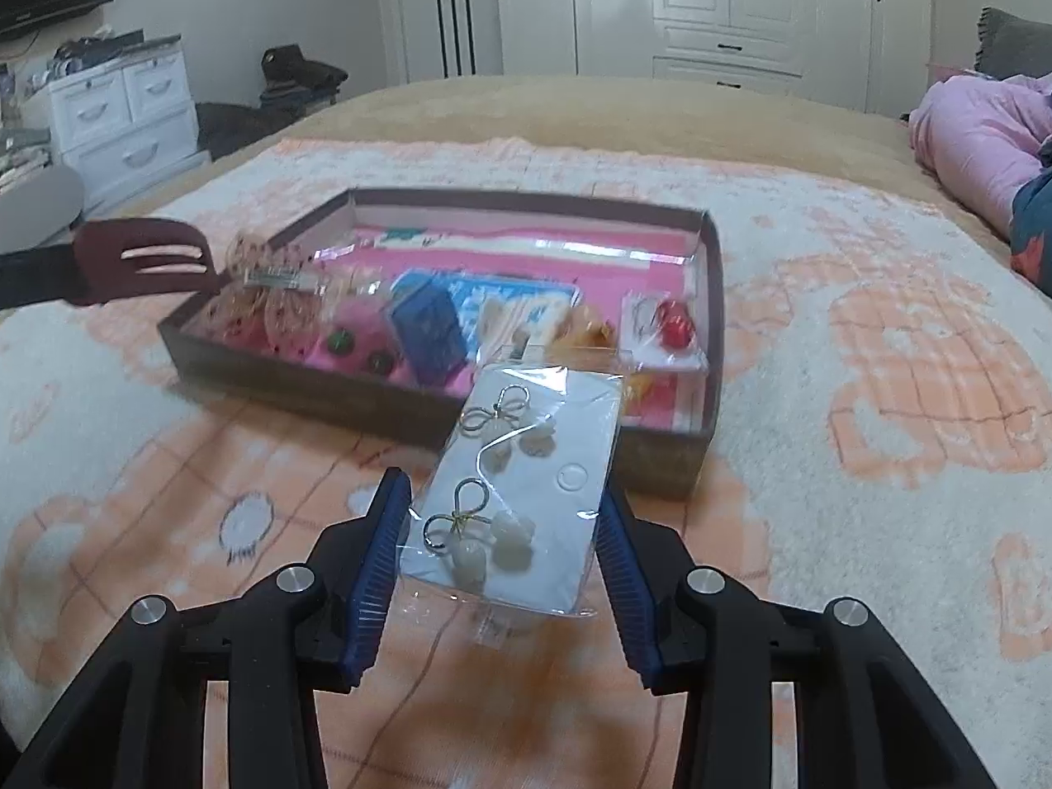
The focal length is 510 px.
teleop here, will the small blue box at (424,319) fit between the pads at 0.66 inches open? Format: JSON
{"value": false}

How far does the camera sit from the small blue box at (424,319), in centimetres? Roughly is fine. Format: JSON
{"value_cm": 24}

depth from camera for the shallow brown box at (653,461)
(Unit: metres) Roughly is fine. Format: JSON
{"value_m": 0.18}

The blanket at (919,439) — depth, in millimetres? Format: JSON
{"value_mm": 186}

